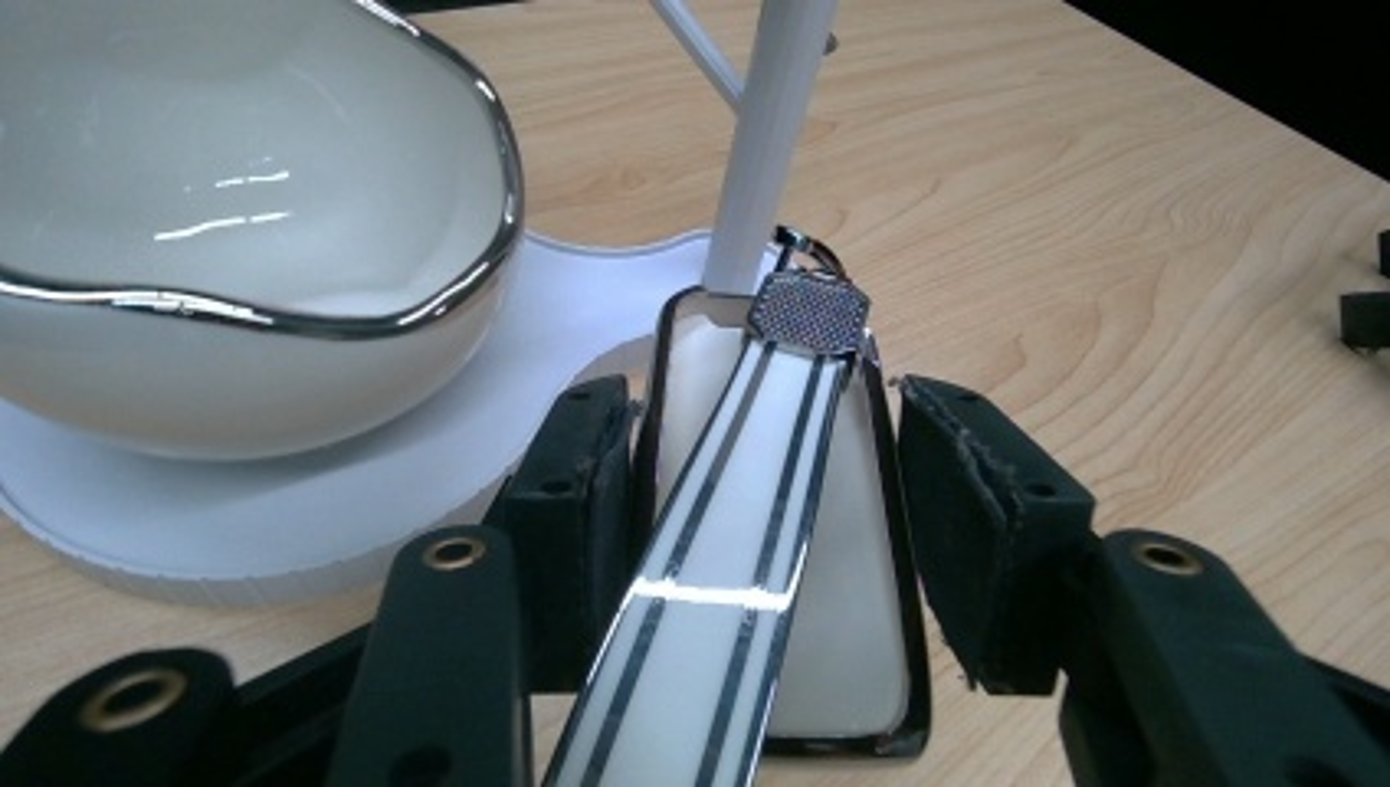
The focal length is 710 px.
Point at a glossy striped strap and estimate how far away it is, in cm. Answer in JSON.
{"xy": [667, 723], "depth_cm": 6.0}
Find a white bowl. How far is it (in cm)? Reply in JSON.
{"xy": [263, 168], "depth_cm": 21.1}
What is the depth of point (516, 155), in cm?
19.3
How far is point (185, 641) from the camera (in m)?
0.178
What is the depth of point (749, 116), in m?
0.199
